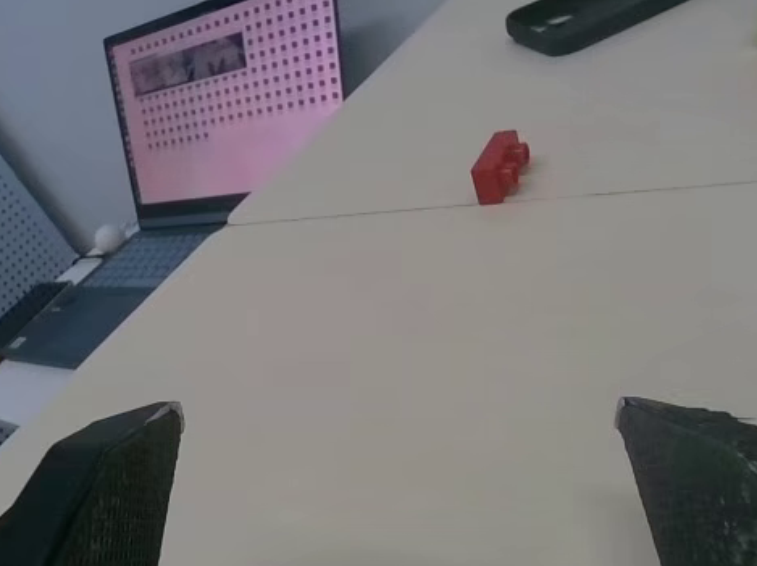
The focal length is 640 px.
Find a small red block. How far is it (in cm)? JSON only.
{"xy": [499, 166], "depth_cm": 28.9}
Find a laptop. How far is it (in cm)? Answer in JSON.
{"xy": [215, 104], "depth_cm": 83.1}
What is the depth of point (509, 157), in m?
0.296
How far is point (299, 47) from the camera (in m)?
0.738
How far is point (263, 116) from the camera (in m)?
0.807
